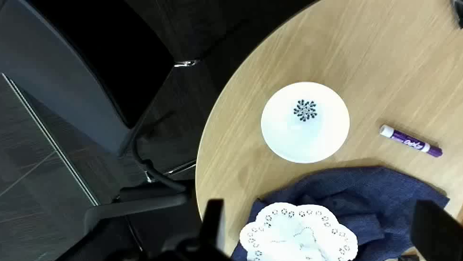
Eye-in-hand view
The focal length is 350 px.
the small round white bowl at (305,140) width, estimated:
14.6 cm
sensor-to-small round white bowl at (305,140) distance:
64.3 cm
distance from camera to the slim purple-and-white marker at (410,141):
62.1 cm
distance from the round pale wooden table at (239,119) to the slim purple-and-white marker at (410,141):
31.2 cm
